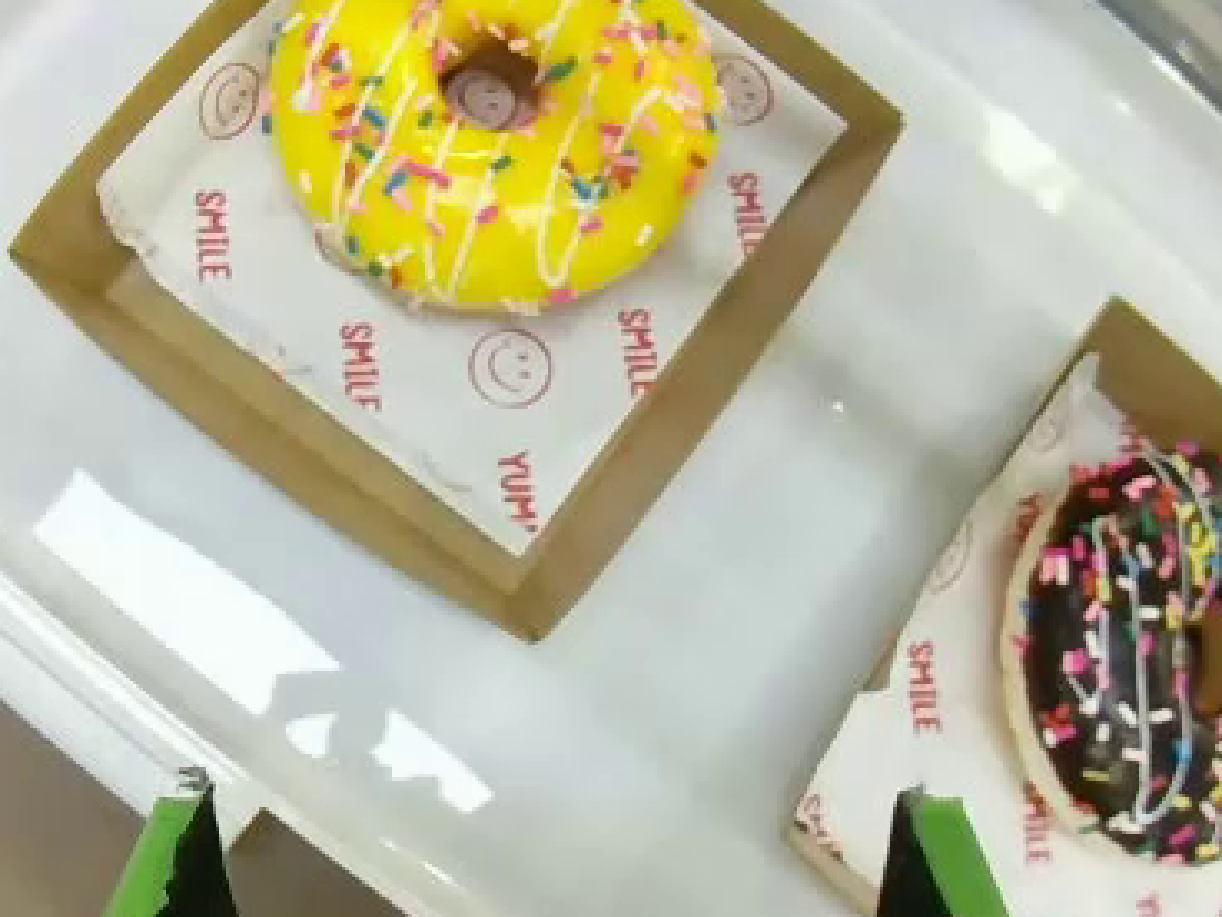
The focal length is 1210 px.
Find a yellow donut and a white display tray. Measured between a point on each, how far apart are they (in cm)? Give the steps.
Yellow donut: pixel (523, 214), depth ≈ 22.7 cm
White display tray: pixel (569, 802), depth ≈ 24.2 cm
Difference in the image plane ≈ 11.7 cm
Depth difference = 24.2 - 22.7 = 1.5 cm
Total distance = √(difference in the image plane² + depth difference²) = √(11.7² + 1.5²) = 11.8 cm
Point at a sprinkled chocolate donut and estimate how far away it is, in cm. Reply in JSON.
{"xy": [1173, 559], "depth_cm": 22.7}
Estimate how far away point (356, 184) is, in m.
0.228
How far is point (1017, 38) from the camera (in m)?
0.287
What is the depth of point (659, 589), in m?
0.251
